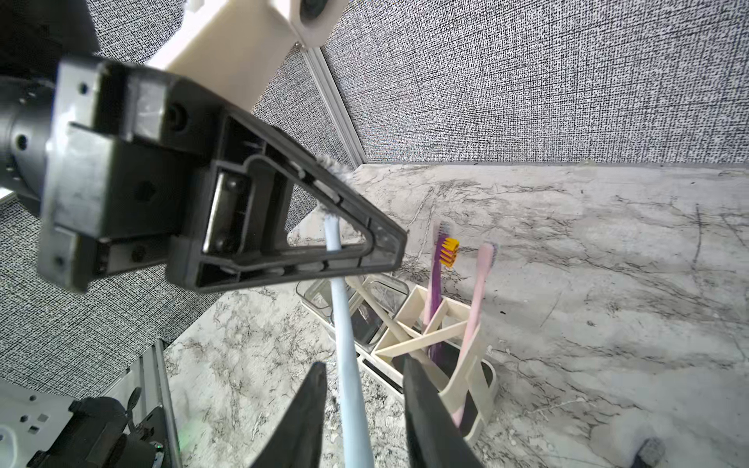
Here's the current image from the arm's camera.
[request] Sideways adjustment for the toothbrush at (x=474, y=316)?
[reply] 8.9 centimeters right
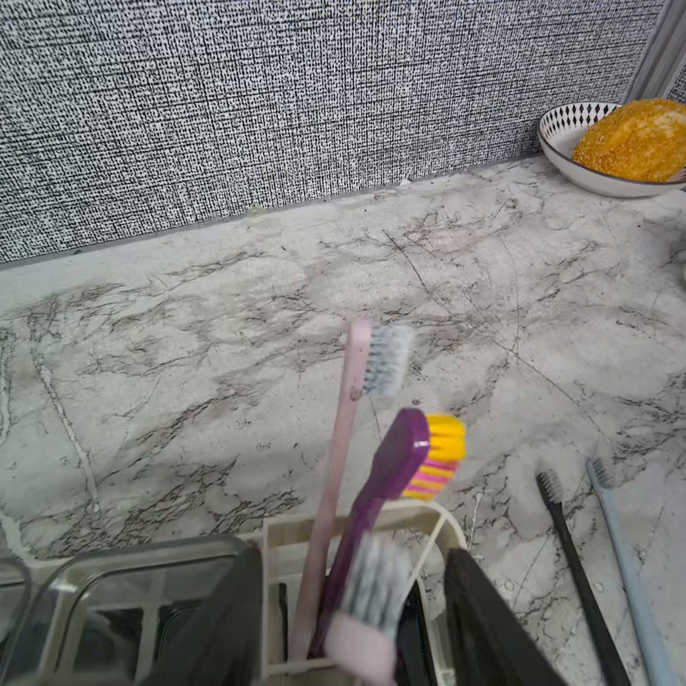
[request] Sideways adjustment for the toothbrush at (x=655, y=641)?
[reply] 16.8 centimeters right
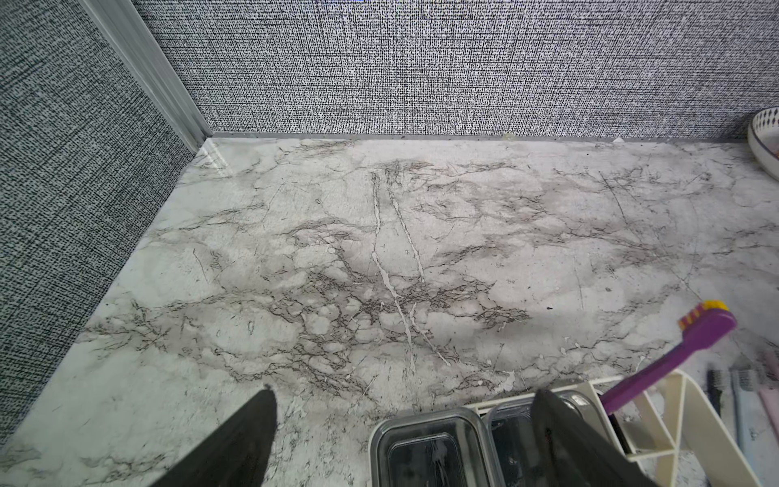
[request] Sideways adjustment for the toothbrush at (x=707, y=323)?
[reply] 16.7 centimeters right
